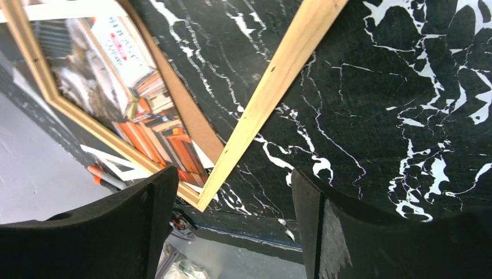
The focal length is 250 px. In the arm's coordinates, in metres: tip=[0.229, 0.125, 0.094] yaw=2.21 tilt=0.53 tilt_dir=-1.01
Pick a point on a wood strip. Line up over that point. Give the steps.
Wood strip: at (317, 14)
Going straight down, the gripper lands at: (289, 95)
Error right in the image: about 0.011 m
Error up in the image: about 0.067 m
Image right, in the arm's axes = (cos(yaw), sin(yaw)) = (cos(2.21), sin(2.21)) = (-0.597, 0.803)
Image up, in the arm's axes = (-sin(yaw), cos(yaw)) = (-0.803, -0.597)
Move = error right * image right + error up * image up = 0.011 * (-0.597, 0.803) + 0.067 * (-0.803, -0.597) = (-0.060, -0.031) m
Target = tip + move = (0.229, 0.125) + (-0.060, -0.031) = (0.169, 0.094) m
Distance to move = sqrt((-0.060)^2 + (-0.031)^2) = 0.068 m
Lined up to begin with (within 0.02 m)? 0.068 >= 0.02, so no
